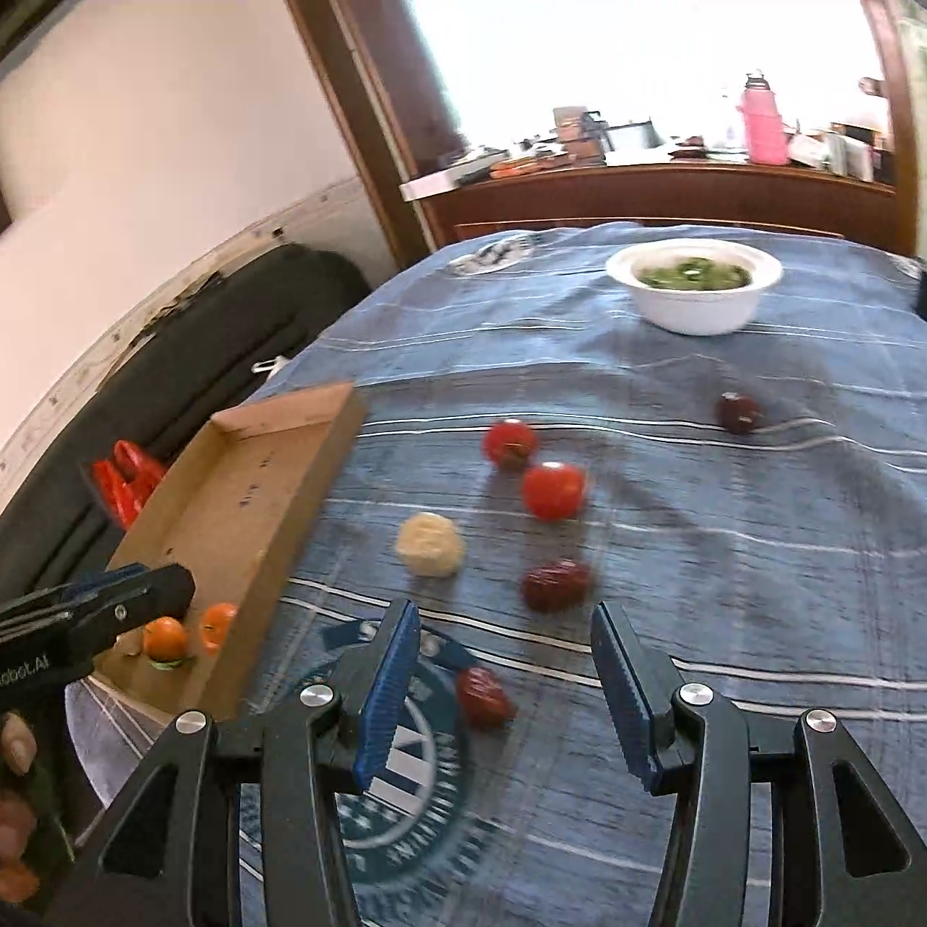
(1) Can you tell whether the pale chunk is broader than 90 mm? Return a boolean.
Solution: false
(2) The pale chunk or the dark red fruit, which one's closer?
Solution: the dark red fruit
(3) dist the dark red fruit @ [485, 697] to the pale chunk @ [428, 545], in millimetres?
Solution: 85 mm
